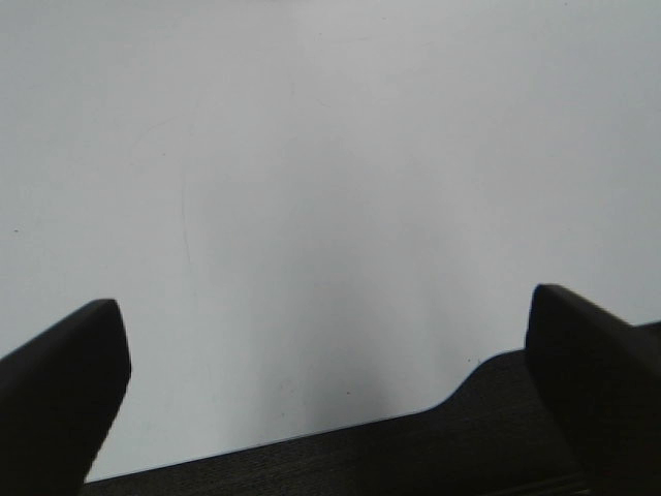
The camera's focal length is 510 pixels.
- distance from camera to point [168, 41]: 42.7 centimetres.
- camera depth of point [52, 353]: 9.2 centimetres.
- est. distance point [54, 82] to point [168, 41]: 9.6 centimetres.
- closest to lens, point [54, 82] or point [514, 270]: Point [514, 270].
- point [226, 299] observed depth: 34.5 centimetres.
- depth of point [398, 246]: 36.0 centimetres.
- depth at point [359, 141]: 39.2 centimetres.
